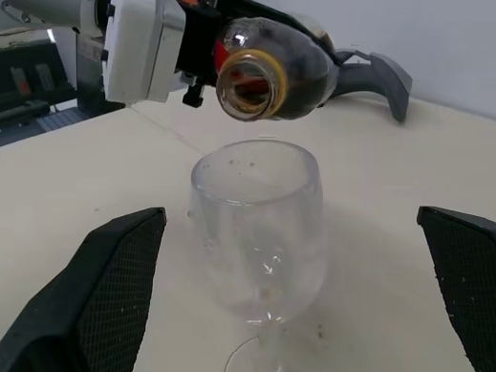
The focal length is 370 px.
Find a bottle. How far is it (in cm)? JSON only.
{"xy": [276, 76], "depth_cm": 16.5}
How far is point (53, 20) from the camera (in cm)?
22.3
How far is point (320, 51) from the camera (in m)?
0.194
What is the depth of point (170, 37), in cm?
16.2
